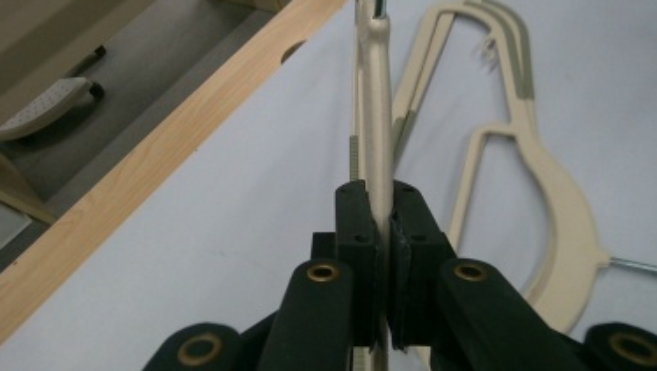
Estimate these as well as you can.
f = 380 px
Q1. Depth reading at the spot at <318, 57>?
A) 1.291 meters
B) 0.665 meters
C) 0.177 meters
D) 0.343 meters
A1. D

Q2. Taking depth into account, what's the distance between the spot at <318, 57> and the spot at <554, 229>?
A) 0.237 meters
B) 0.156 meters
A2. A

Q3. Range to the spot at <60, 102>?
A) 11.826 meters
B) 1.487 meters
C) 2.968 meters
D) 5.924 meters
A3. B

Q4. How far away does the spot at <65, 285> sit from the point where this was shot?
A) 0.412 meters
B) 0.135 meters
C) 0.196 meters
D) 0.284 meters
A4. D

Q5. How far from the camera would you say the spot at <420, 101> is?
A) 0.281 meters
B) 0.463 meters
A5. A

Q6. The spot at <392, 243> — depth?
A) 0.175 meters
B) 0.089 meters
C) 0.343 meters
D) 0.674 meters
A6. B

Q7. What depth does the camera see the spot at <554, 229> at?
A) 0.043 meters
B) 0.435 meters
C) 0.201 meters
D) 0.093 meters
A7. C

